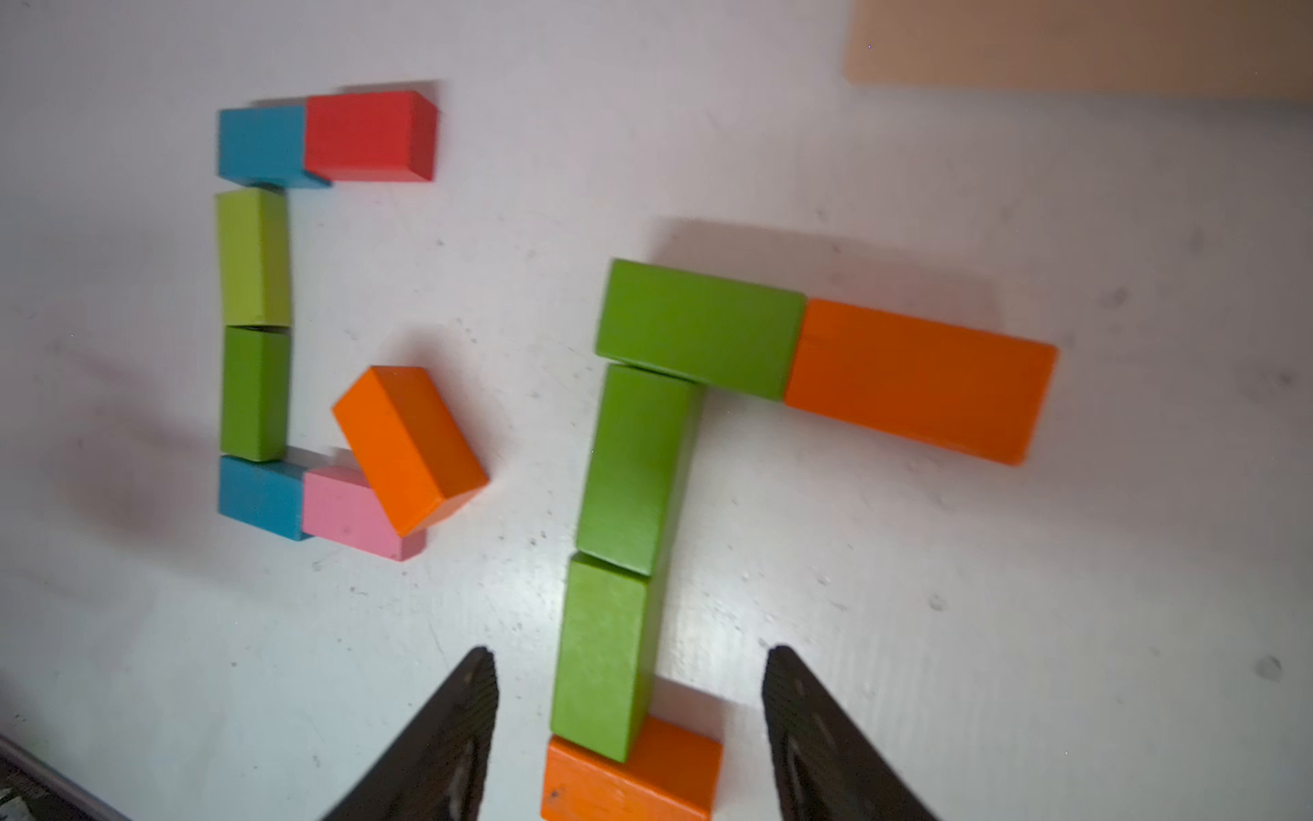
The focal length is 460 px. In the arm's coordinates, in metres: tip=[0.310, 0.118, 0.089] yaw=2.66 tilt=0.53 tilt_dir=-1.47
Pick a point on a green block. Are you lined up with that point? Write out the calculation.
Green block: at (704, 329)
Where the gripper would land: (704, 548)
Offset right in the picture ≈ 0.005 m
Offset up in the picture ≈ 0.072 m
Picture right, in the arm's axes = (cos(yaw), sin(yaw)) = (cos(2.66), sin(2.66)) = (-0.886, 0.463)
Picture up, in the arm's axes = (-sin(yaw), cos(yaw)) = (-0.463, -0.886)
Move = offset right · picture right + offset up · picture up = 0.005 · (-0.886, 0.463) + 0.072 · (-0.463, -0.886) = (-0.038, -0.061) m
Goal = tip + move = (0.310, 0.118) + (-0.038, -0.061) = (0.272, 0.057) m
Length of the move = √((-0.038)² + (-0.061)²) = 0.072 m
Lined up (within 0.02 m)? 0.072 ≥ 0.02, so no
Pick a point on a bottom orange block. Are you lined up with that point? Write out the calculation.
Bottom orange block: at (663, 785)
Where the gripper would land: (704, 548)
Offset right in the picture ≈ -0.008 m
Offset up in the picture ≈ -0.069 m
Picture right, in the arm's axes = (cos(yaw), sin(yaw)) = (cos(2.66), sin(2.66)) = (-0.886, 0.463)
Picture up, in the arm's axes = (-sin(yaw), cos(yaw)) = (-0.463, -0.886)
Move = offset right · picture right + offset up · picture up = -0.008 · (-0.886, 0.463) + (-0.069) · (-0.463, -0.886) = (0.039, 0.057) m
Goal = tip + move = (0.310, 0.118) + (0.039, 0.057) = (0.349, 0.175) m
Length of the move = √(0.039² + 0.057²) = 0.069 m
Lined up (within 0.02 m)? 0.069 ≥ 0.02, so no
